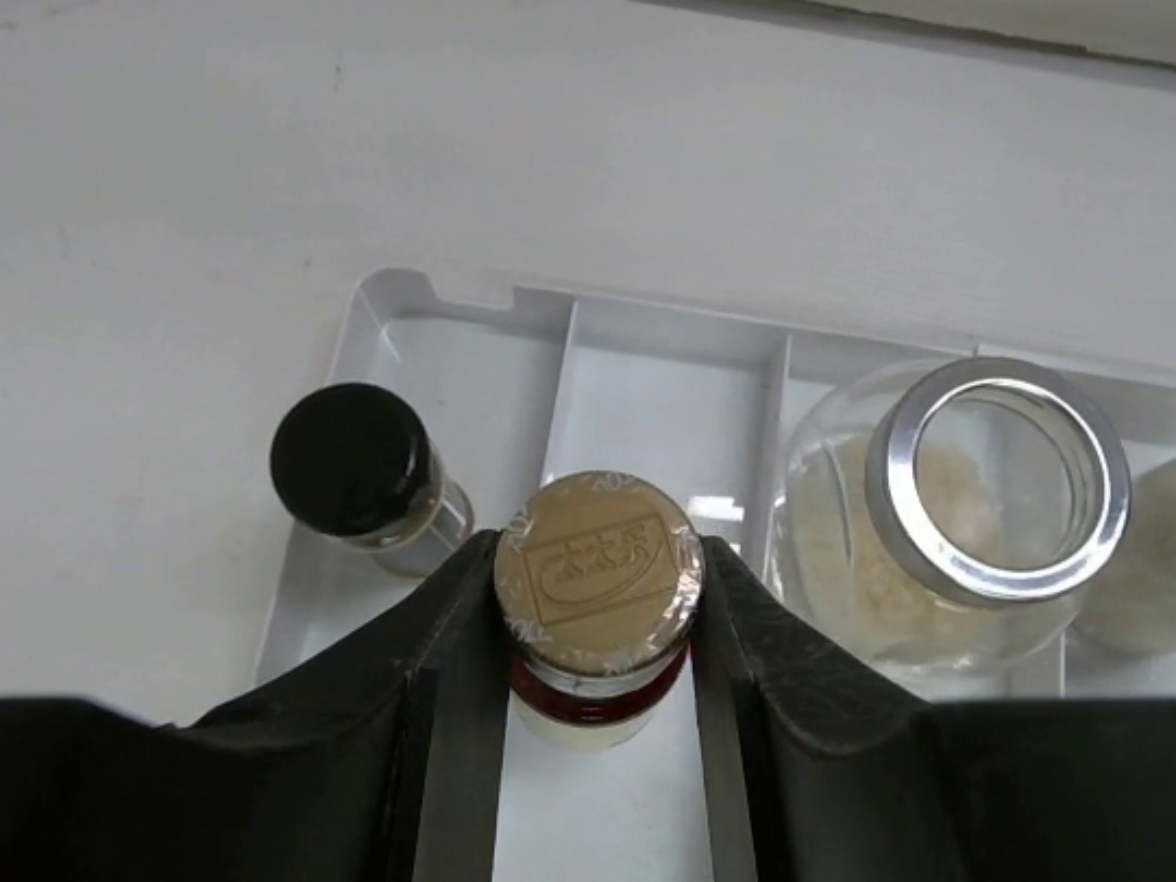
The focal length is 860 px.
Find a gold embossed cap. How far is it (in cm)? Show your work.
Position in the image: (597, 567)
Opposite edges: (495, 574), (702, 574)
Size in the image = 702 - 495 = 207 px
Actual size ≈ 2.8 cm
Depth = focal length · actual size / size in the image = 860 · 2.8 / 207 = 11.6 cm
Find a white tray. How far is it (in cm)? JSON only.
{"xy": [558, 382], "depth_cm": 31.7}
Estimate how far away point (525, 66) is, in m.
0.38
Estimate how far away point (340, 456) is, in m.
0.22
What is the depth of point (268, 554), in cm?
31.6
